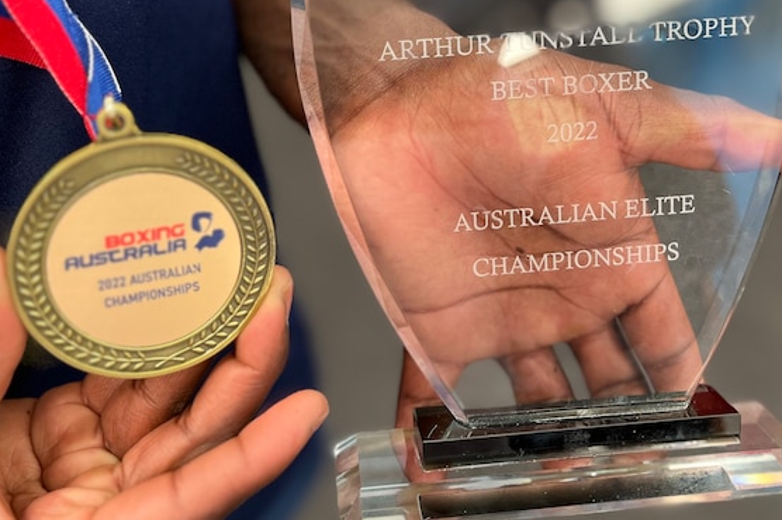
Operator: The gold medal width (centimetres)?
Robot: 6.6 centimeters.
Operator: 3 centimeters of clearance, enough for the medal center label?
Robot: No.
